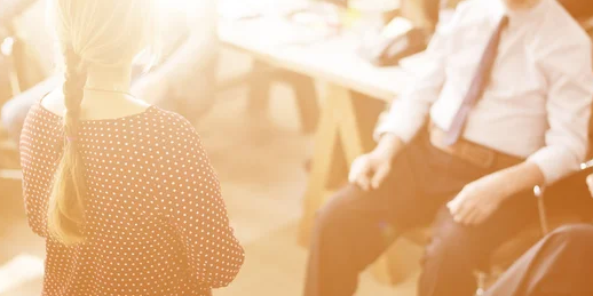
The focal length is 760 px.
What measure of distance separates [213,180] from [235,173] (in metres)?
2.00

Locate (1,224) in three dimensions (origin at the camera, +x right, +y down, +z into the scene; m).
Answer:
(-1.19, 0.31, 3.09)

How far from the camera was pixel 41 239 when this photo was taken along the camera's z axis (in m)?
3.02

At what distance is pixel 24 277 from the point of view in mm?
2786

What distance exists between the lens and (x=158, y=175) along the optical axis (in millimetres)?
1429

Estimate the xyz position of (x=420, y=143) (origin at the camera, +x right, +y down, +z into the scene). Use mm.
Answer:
(389, -14, 2366)

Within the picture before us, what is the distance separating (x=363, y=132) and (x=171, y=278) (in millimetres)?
1296

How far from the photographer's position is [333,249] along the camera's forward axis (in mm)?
2208

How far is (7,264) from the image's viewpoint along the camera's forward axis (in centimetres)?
286

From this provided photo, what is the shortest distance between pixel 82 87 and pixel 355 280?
1107 mm

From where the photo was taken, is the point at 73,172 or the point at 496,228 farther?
the point at 496,228

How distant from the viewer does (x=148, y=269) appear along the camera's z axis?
1527 millimetres

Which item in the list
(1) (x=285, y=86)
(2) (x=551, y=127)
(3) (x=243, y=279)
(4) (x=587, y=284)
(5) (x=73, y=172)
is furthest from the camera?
(1) (x=285, y=86)

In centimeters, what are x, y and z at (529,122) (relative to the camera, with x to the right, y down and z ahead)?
(67, -7, 218)

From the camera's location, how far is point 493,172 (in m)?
2.21

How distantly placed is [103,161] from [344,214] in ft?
3.02

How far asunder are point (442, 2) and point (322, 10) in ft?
1.79

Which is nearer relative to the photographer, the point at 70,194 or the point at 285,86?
the point at 70,194

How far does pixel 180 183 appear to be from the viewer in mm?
1439

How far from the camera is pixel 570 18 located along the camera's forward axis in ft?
6.97

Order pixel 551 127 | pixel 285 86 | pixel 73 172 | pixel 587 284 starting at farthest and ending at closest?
pixel 285 86, pixel 551 127, pixel 587 284, pixel 73 172

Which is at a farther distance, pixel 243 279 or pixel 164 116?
pixel 243 279

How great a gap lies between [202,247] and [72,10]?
20.0 inches
